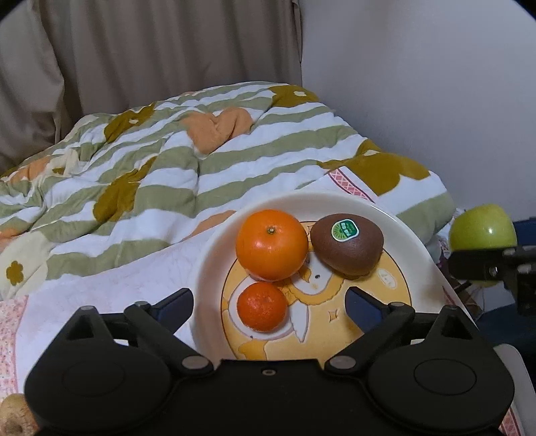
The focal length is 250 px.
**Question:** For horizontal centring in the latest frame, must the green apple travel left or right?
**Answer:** Left

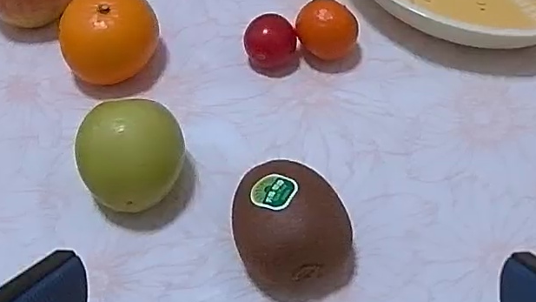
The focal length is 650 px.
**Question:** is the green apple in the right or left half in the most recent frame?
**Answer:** Left

